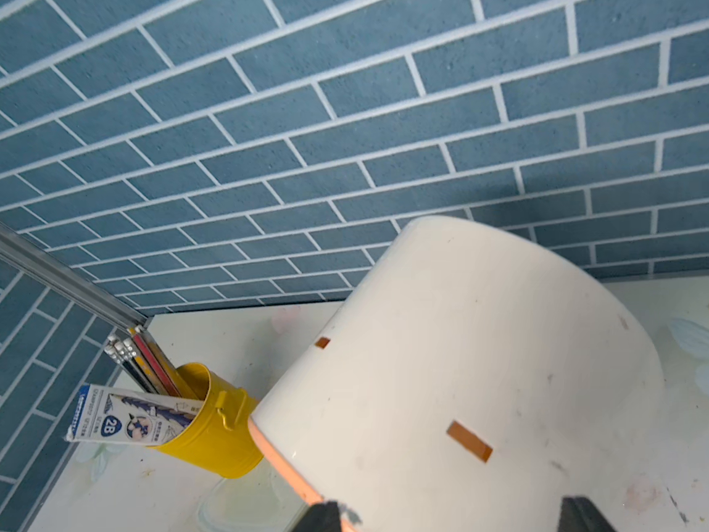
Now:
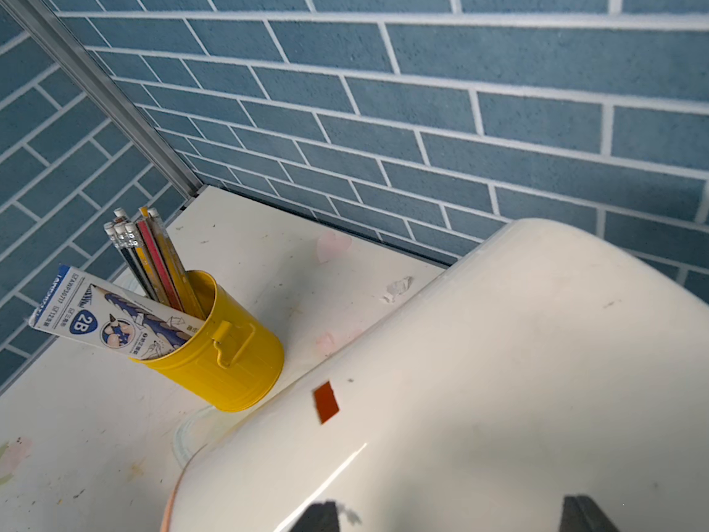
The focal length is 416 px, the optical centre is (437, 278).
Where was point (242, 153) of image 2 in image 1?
[185, 273]
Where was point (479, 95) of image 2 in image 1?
[364, 163]
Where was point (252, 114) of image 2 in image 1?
[192, 235]
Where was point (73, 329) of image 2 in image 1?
[104, 433]
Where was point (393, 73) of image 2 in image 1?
[303, 167]
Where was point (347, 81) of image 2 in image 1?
[269, 183]
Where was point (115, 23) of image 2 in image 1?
[53, 202]
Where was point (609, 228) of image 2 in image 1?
[476, 218]
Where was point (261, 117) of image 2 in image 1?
[201, 235]
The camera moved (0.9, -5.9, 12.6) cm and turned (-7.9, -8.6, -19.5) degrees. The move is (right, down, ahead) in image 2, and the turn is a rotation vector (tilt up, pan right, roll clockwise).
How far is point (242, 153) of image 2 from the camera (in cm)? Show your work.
In image 1: (185, 273)
Lens distortion: small, but non-square pixels can throw off triangulation
Depth ≈ 57.2 cm
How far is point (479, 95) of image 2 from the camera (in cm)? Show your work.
In image 1: (364, 163)
Lens distortion: small, but non-square pixels can throw off triangulation
Depth ≈ 28.7 cm
